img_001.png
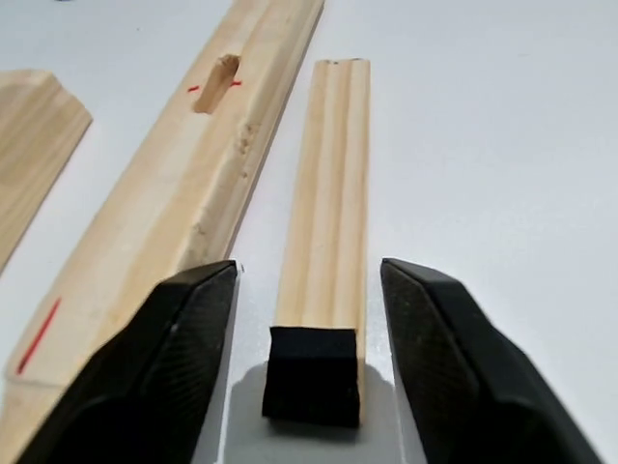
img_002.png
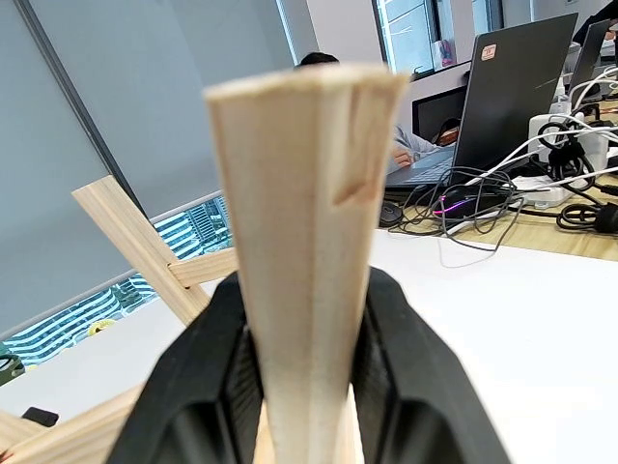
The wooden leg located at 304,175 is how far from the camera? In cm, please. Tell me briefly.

The depth is 5.0 centimeters.

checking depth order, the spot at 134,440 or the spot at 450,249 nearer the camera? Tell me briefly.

The spot at 134,440, I think.

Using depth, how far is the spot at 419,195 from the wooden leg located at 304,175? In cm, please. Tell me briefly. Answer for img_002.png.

Roughly 62.0 centimeters.

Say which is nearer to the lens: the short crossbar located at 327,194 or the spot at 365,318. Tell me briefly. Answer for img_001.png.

The spot at 365,318 is closest.

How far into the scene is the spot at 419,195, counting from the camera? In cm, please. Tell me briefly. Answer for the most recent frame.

Estimated at 61.6 centimeters.

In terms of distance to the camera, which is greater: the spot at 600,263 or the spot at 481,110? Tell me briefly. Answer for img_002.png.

The spot at 481,110 lies farther out.

